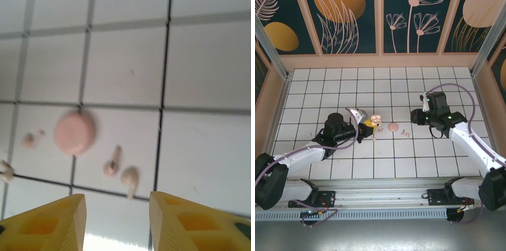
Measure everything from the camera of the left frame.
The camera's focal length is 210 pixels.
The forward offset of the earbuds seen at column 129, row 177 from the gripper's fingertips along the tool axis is 11.3 centimetres.
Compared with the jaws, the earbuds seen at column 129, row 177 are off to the right.
